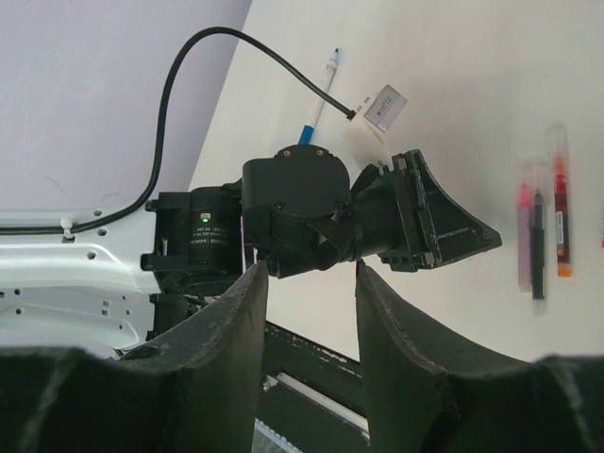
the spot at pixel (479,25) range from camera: 0.474 m.
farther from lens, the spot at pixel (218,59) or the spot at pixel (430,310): The spot at pixel (218,59).
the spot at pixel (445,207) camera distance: 0.354 m.
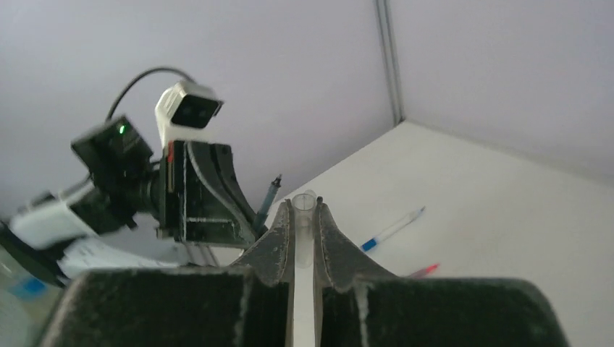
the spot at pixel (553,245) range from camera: 0.529 m.
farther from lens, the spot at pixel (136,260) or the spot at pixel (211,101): The spot at pixel (136,260).
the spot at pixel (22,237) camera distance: 0.454 m.
